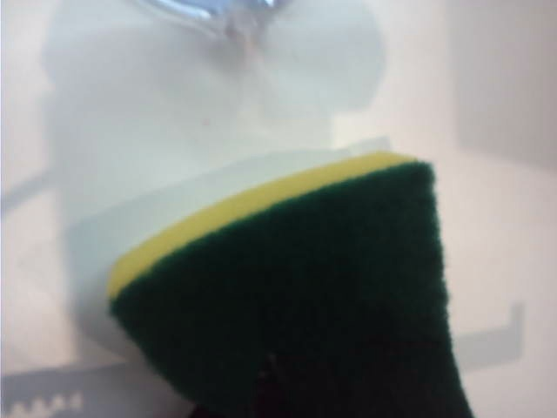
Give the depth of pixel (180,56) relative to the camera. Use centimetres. 9.7
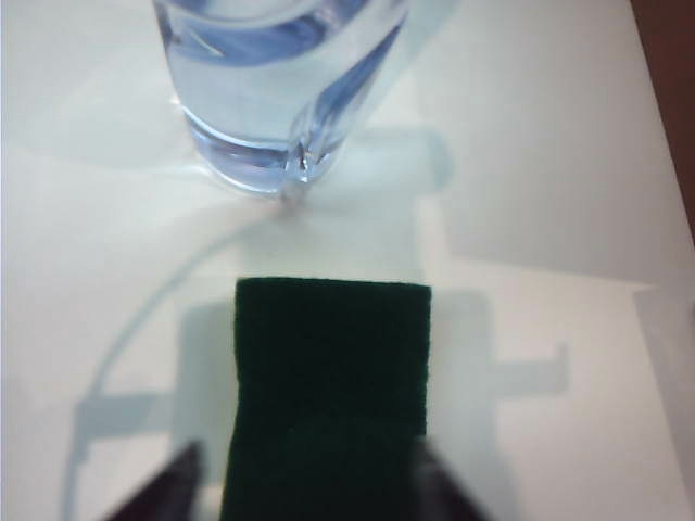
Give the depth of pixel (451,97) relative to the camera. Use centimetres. 21.9
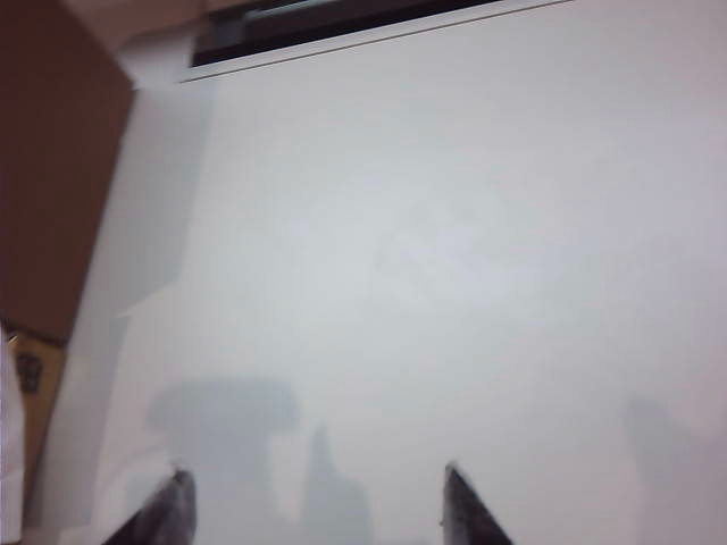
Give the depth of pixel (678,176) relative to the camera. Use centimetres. 31.8
